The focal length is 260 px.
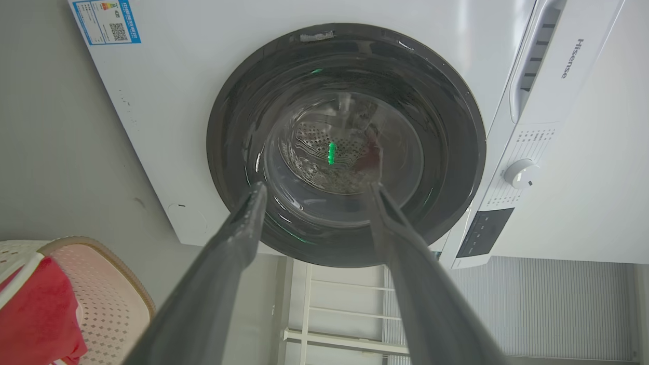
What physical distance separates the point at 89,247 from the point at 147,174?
290 millimetres

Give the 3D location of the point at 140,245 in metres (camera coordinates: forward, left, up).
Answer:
(0.620, 0.457, -0.158)

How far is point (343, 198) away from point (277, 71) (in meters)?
0.32

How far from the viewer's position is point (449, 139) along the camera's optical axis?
0.42m

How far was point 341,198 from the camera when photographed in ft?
1.96

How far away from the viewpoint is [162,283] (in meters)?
0.70

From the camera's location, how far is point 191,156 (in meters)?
0.55

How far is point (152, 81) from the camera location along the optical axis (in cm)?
46.7

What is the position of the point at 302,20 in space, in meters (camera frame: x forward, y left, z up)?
(0.370, 0.033, 0.244)

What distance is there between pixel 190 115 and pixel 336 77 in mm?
305

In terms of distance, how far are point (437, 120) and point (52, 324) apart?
689mm

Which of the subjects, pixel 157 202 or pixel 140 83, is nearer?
pixel 140 83

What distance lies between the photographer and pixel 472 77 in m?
0.39

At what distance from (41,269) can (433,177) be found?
0.66 m

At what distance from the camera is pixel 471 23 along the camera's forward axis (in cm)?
34.4

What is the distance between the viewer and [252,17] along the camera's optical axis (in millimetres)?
379

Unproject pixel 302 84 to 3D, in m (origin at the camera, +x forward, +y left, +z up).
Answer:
(0.406, 0.035, 0.159)

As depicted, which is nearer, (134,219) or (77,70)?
(77,70)

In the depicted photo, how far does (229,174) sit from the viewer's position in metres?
0.51

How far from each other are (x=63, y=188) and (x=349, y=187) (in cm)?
54.8
